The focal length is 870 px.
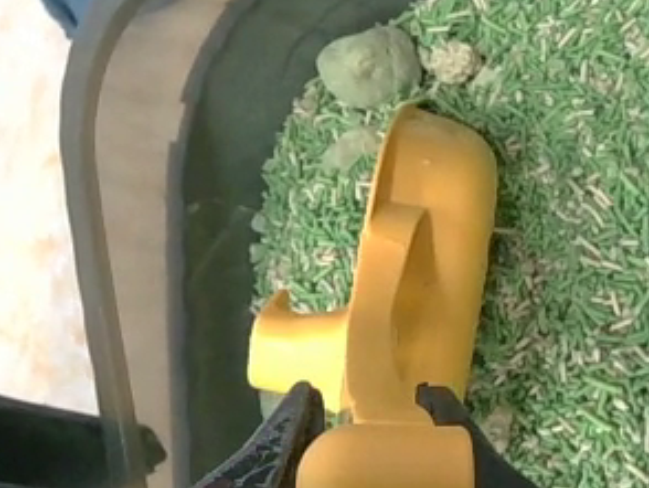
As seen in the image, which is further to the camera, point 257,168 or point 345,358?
point 257,168

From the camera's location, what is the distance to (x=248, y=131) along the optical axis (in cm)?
30.3

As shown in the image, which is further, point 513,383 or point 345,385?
point 513,383

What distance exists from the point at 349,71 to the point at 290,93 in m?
0.036

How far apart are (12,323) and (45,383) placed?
2.61 inches

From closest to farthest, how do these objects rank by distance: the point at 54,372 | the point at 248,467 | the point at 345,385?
the point at 248,467, the point at 345,385, the point at 54,372

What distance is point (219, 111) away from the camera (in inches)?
11.64

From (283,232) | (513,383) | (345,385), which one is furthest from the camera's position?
(283,232)

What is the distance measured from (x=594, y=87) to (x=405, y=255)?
0.285 feet

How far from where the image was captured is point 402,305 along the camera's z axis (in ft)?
0.606

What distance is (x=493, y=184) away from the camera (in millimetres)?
216

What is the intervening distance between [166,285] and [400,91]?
94 millimetres

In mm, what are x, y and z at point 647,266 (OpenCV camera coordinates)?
(78, 5, 202)

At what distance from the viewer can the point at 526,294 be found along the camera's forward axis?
233mm

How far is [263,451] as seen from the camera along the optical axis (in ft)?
0.364

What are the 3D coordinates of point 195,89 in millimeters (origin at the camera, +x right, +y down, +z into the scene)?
(-41, -50, 287)

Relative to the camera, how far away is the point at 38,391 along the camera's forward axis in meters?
0.511

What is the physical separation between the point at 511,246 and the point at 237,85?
0.110m

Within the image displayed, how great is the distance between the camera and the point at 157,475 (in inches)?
9.80

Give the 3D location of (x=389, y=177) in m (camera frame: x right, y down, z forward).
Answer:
(0.015, -0.015, 0.202)

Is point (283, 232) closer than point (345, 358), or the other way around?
point (345, 358)

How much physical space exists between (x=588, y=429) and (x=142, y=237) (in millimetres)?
141

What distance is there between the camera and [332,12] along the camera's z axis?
279mm
